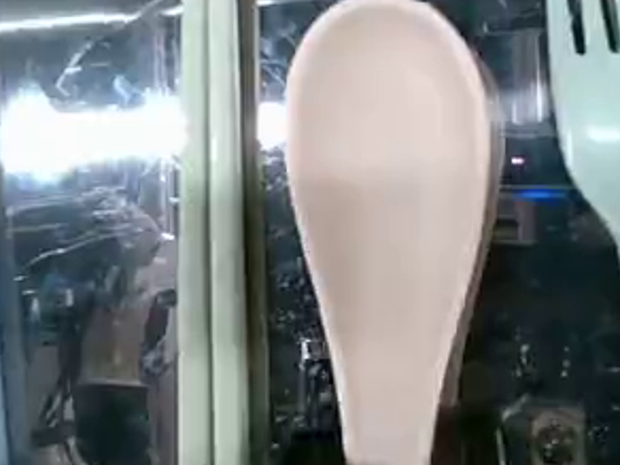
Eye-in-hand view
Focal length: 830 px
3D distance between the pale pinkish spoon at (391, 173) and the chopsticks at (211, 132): 4.3 cm
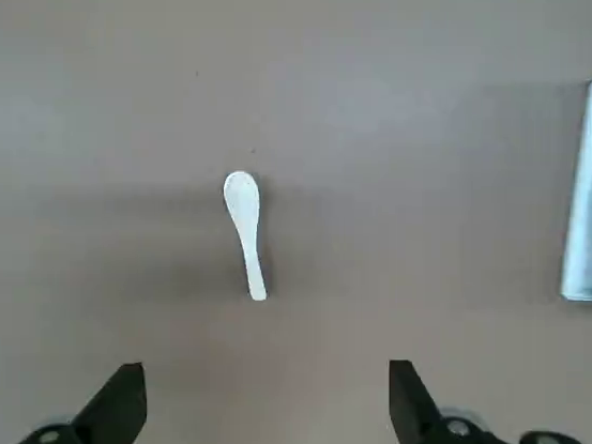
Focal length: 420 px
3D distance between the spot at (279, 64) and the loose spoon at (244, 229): 17.5 cm
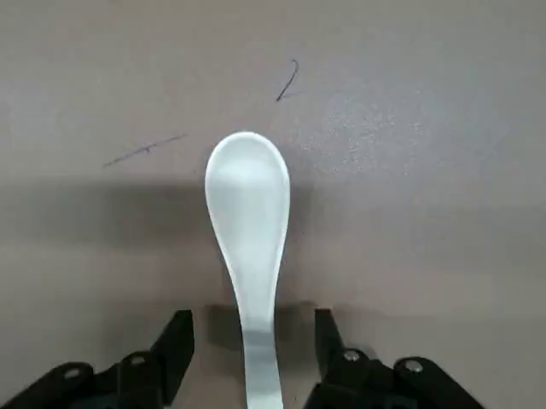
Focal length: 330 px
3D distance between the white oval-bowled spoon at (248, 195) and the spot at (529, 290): 14.4 cm
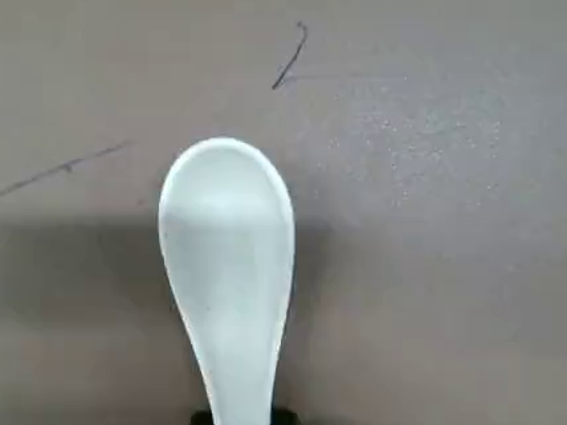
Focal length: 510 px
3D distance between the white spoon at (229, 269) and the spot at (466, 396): 8.3 cm
